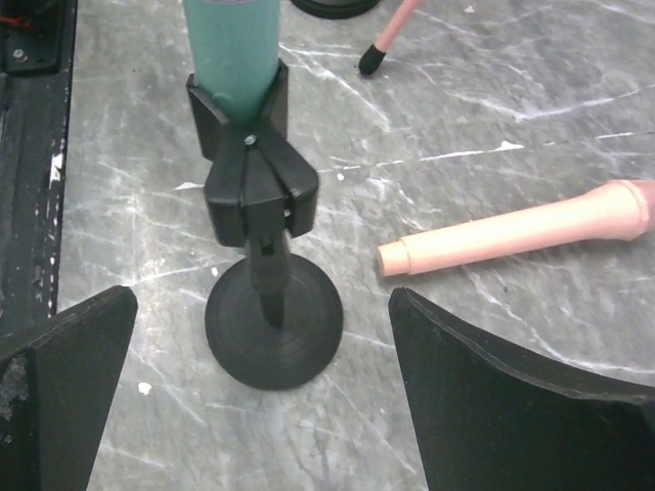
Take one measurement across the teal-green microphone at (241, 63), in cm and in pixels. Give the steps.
Real span ~ 3.3 cm
Edges: (193, 63), (277, 63)
Apparent span = 277 - 193 = 84 px
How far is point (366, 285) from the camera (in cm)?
36.8
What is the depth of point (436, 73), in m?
0.450
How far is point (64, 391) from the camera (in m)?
0.103
